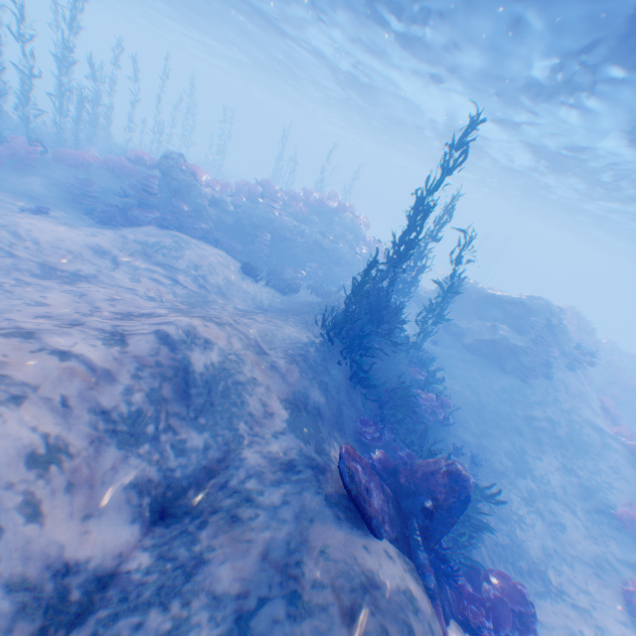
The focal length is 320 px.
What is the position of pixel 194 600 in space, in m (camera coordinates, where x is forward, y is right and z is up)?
(3.48, -1.35, -3.09)

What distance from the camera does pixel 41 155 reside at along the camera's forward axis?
15375mm

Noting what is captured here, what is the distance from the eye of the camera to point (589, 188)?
24.5m

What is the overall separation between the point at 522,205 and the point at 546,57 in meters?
41.5

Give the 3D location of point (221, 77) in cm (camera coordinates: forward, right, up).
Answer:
(6494, -1979, 4921)

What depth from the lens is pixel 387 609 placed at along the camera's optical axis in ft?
12.4

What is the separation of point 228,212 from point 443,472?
1636cm

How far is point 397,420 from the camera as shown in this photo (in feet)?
31.2

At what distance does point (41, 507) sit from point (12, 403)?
114 centimetres

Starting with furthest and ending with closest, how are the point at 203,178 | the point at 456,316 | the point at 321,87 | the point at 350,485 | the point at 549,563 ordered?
1. the point at 321,87
2. the point at 456,316
3. the point at 203,178
4. the point at 549,563
5. the point at 350,485

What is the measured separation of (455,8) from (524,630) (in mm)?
18980

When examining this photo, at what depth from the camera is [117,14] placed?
48.4 m

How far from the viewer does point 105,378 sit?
14.8 ft

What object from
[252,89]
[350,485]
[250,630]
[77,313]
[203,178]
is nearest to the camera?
[250,630]

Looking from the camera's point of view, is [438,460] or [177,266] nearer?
[438,460]

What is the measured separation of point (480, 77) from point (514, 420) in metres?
16.5

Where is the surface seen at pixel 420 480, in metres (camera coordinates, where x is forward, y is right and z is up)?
(6.86, 2.22, -3.50)

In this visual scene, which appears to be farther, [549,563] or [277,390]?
[549,563]

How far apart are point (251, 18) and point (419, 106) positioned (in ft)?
44.7

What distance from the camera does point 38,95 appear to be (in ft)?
115

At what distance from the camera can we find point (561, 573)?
10008mm

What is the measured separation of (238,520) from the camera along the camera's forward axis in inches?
168

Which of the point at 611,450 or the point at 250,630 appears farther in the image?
the point at 611,450
